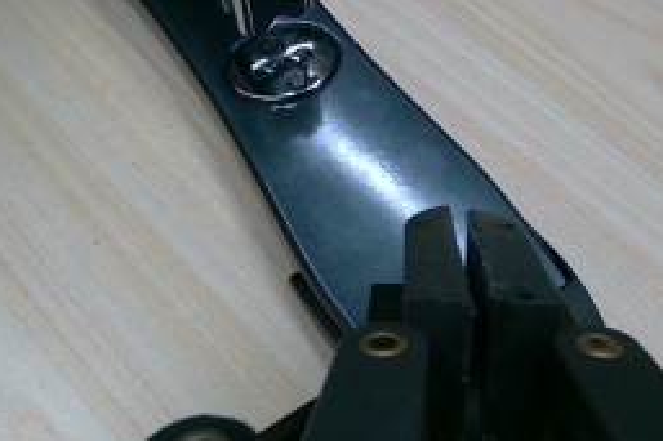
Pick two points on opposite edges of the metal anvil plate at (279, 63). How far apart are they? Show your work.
True size: about 2.8 cm
Edge pixels: (230, 79), (340, 42)
Apparent size = sqrt((340 - 230)^2 + (79 - 42)^2) = 116 px
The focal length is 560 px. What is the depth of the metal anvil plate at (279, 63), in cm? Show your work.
Distance = focal length * true size / apparent size = 560 * 2.8 / 116 = 13.5 cm
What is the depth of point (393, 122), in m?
0.130
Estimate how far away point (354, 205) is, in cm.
12.0
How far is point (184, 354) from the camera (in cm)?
11.8
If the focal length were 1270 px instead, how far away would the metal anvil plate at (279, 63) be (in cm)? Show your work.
Distance = focal length * true size / apparent size = 1270 * 2.8 / 116 = 30.7 cm
